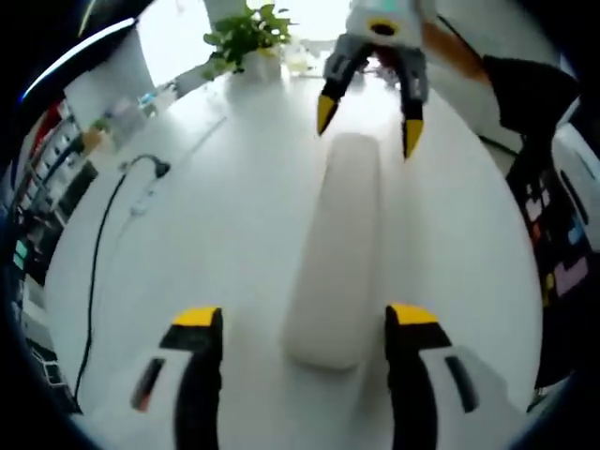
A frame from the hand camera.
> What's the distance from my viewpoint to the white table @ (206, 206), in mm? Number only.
213
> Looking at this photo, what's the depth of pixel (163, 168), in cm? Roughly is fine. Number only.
27
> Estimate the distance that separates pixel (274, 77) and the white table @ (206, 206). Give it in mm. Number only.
651
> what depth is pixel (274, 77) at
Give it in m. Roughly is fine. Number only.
0.59
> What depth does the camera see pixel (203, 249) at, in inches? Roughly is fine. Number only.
7
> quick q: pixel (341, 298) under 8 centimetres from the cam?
No
